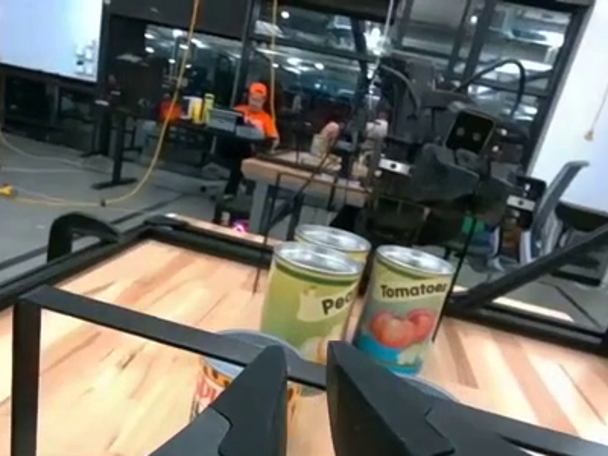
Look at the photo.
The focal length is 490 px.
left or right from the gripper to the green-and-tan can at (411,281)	Right
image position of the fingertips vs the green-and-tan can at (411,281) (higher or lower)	Lower
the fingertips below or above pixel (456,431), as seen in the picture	Above
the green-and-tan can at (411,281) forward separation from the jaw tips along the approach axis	27.8 cm
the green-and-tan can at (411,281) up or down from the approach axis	Down
